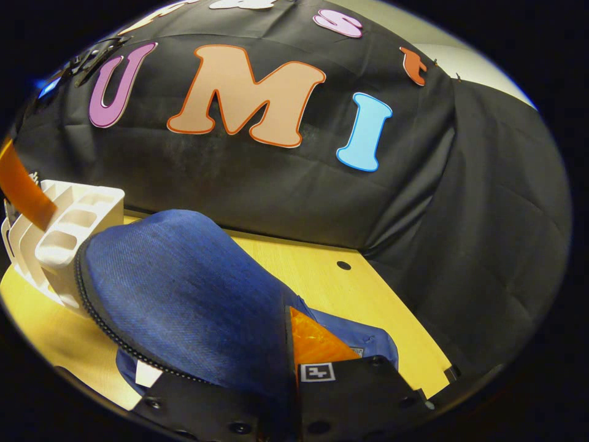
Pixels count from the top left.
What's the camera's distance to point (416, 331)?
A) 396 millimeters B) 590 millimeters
A
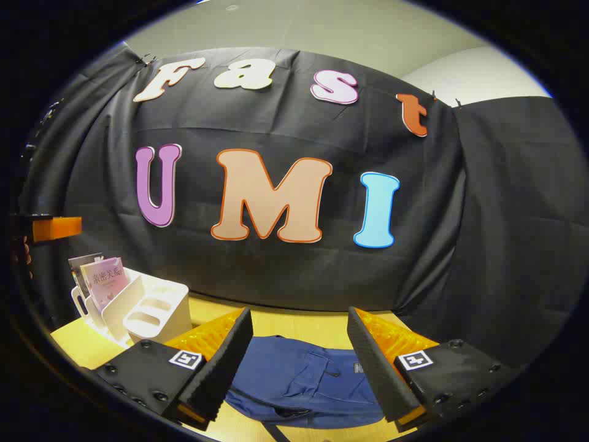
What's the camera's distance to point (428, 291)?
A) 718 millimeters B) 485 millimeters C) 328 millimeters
A
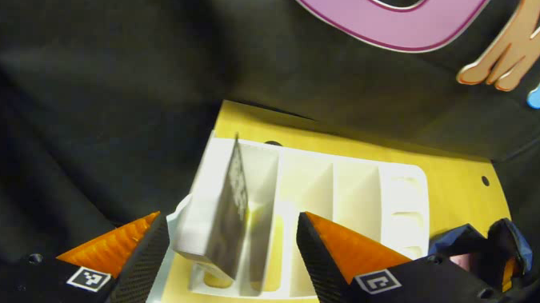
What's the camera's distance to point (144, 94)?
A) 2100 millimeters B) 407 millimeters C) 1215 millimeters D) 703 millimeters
B
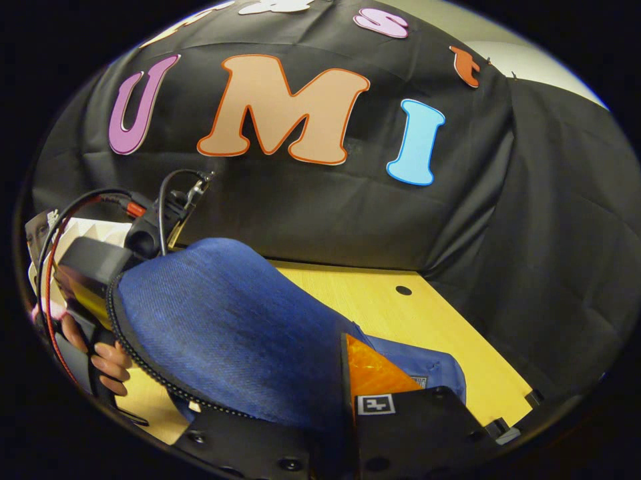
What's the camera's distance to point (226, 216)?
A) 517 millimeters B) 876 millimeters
A
